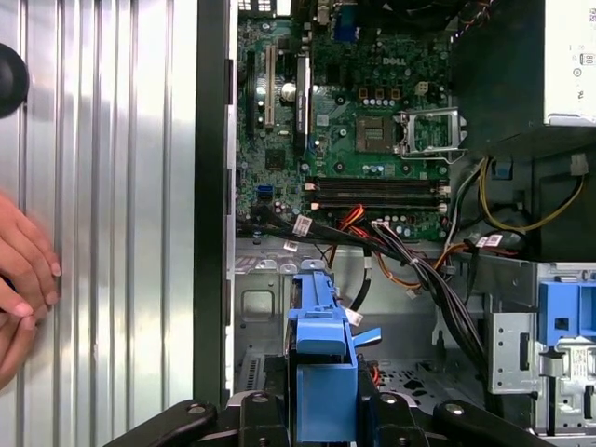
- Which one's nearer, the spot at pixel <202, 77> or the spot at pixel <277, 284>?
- The spot at pixel <202, 77>.
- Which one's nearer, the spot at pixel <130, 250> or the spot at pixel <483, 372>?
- The spot at pixel <483, 372>.
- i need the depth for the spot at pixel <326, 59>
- 41 centimetres.
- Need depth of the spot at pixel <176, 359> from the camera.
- 42 centimetres.
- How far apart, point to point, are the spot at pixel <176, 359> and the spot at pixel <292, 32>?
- 39 centimetres.
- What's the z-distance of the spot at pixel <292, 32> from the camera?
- 41 centimetres.
